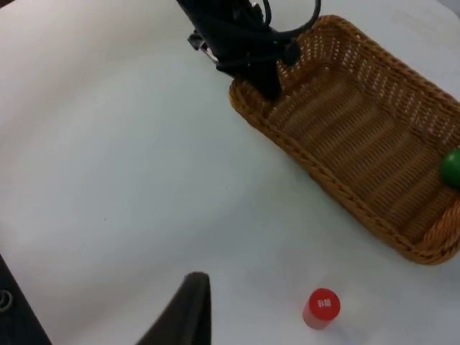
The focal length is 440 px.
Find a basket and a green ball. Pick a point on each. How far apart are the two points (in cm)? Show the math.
Basket: pixel (369, 127), depth ≈ 54.9 cm
Green ball: pixel (451, 162), depth ≈ 48.3 cm
Gap in the image plane ≈ 8.1 cm
Depth gap = 54.9 − 48.3 = 6.6 cm
Straight-line distance = √(gap in the image plane² + depth gap²) = √(8.1² + 6.6²) = 10.4 cm
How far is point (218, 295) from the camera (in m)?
0.48
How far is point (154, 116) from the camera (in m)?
0.59
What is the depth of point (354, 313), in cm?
46.1
